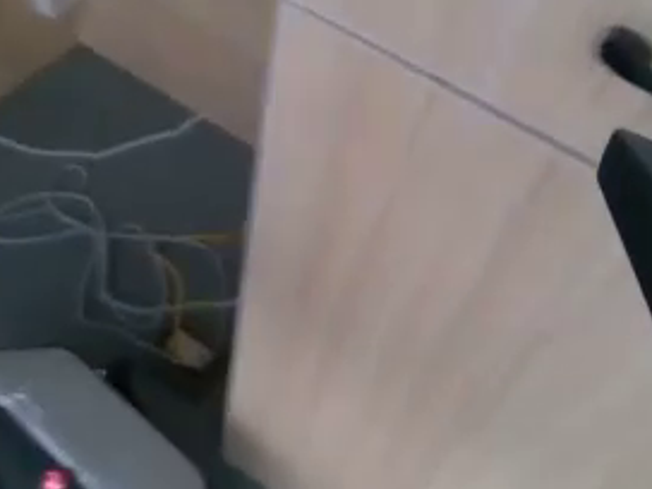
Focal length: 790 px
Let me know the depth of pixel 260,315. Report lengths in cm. about 71.9 cm
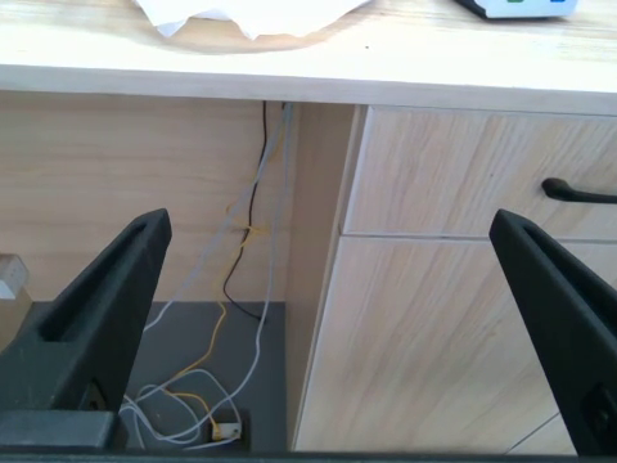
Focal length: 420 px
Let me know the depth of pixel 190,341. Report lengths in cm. about 113.4 cm
